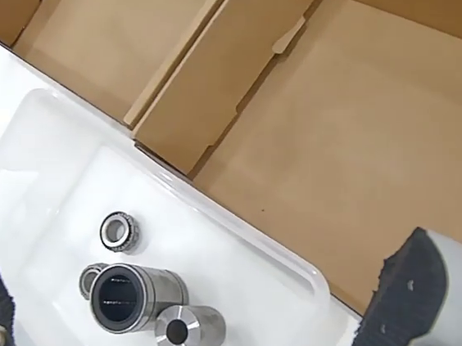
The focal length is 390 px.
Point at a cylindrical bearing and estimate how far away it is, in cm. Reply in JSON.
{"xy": [128, 298], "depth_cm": 29.8}
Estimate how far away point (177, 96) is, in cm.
30.5
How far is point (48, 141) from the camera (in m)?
0.367
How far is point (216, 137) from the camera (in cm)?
33.7
